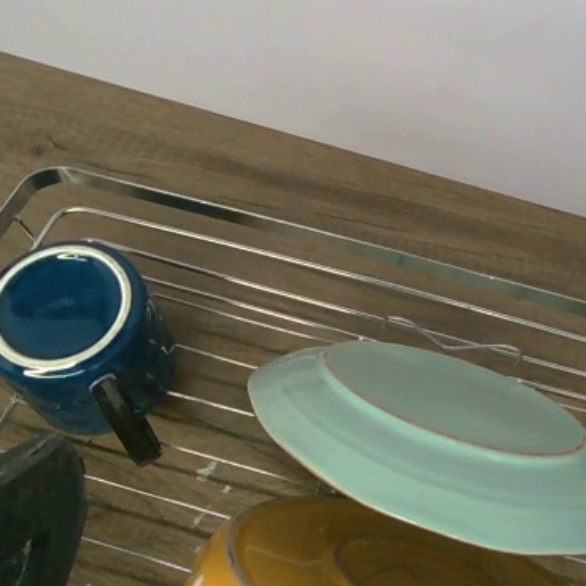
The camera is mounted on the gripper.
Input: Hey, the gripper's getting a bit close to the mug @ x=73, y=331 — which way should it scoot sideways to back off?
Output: right
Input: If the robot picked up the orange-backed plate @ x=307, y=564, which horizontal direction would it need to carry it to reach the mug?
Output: left
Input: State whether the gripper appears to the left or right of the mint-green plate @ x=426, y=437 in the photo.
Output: left
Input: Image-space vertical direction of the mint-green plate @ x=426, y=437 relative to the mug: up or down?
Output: down
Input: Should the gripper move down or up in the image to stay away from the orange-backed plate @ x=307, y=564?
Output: up
